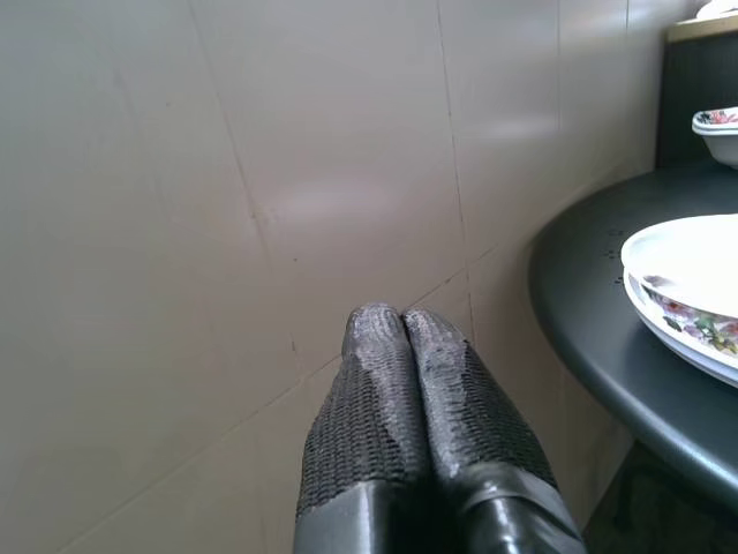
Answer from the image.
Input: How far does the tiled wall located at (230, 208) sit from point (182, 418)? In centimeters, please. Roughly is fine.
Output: About 12 cm
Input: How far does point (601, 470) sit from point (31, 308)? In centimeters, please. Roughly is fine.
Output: About 95 cm
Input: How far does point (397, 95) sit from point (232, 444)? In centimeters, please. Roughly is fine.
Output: About 25 cm
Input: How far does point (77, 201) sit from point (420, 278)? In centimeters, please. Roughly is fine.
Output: About 25 cm
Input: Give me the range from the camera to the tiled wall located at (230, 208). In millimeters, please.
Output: About 251 mm
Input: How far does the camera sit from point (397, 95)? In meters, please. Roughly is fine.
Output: About 0.33 m
